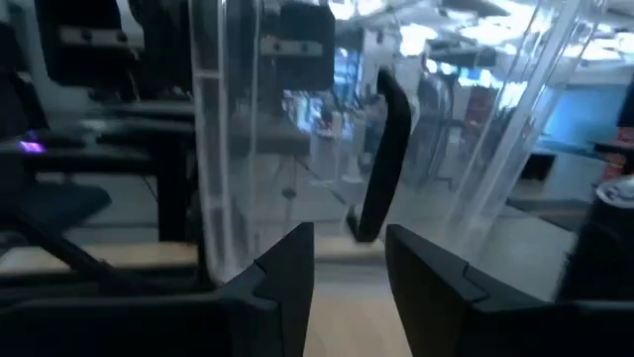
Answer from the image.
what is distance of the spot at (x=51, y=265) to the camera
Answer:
1.7 ft
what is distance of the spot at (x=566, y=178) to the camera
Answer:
13.0 ft
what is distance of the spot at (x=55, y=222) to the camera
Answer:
4.3 ft
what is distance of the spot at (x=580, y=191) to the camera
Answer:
12.4 ft
